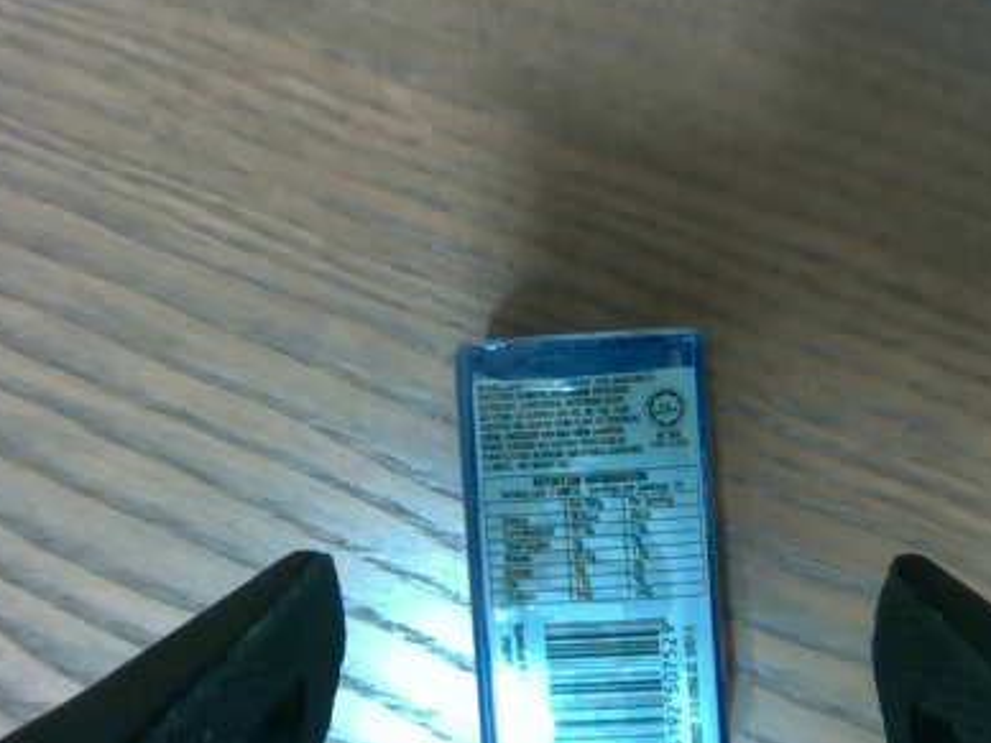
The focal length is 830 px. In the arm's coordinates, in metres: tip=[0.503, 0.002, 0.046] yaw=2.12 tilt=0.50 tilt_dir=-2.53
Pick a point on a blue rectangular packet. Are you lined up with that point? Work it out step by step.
Blue rectangular packet: at (581, 404)
Going straight down, the gripper lands at: (601, 536)
Error right in the image ≈ -0.004 m
Error up in the image ≈ 0.020 m
Image right, in the arm's axes = (cos(yaw), sin(yaw)) = (cos(2.12), sin(2.12)) = (-0.522, 0.853)
Image up, in the arm's axes = (-sin(yaw), cos(yaw)) = (-0.853, -0.522)
Move = error right * image right + error up * image up = -0.004 * (-0.522, 0.853) + 0.020 * (-0.853, -0.522) = (-0.015, -0.014) m
New position = tip + move = (0.503, 0.002) + (-0.015, -0.014) = (0.488, -0.012) m
Length of the move = sqrt((-0.015)^2 + (-0.014)^2) = 0.021 m
Lined up (within 0.02 m)? 0.021 >= 0.02, so no
